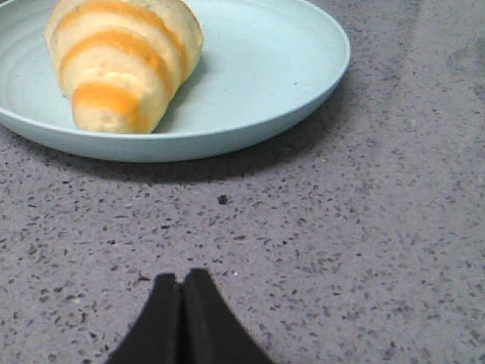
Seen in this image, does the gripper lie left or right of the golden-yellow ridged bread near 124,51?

right

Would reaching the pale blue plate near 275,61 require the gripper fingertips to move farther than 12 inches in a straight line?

Nope.

